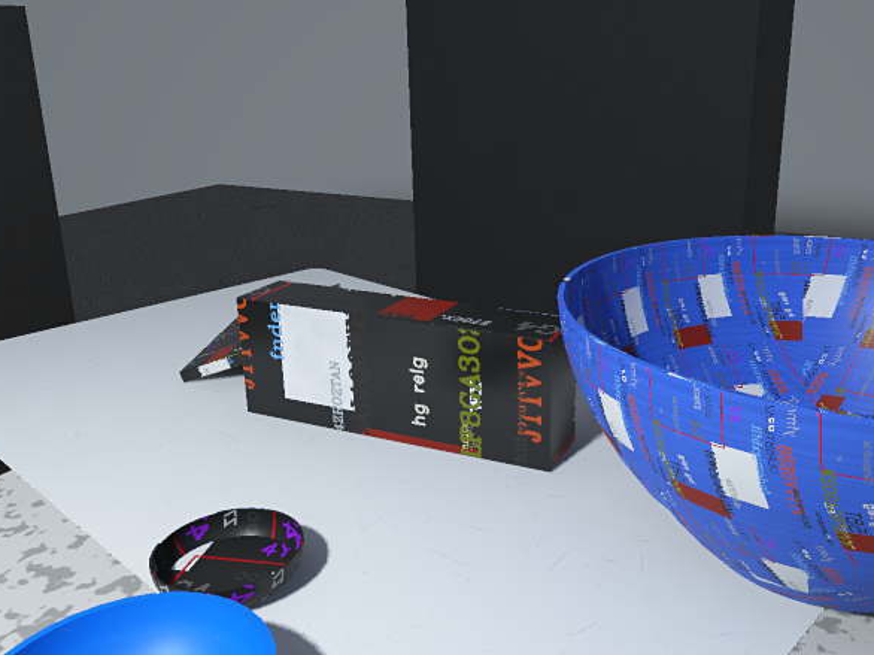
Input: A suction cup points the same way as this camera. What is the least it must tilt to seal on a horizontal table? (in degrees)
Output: 71
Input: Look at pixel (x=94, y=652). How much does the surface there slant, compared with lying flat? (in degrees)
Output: 53
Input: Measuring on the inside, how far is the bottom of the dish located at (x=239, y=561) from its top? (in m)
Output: 0.011
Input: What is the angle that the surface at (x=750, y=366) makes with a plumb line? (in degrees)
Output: 37
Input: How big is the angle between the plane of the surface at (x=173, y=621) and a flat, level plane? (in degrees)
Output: 64
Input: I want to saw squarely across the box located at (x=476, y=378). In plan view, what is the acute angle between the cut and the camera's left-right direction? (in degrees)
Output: 62
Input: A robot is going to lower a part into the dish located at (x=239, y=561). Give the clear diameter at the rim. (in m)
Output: 0.057
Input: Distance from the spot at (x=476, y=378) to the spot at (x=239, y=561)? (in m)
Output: 0.140
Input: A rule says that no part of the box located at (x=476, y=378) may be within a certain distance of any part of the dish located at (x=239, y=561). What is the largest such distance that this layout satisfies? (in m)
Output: 0.101
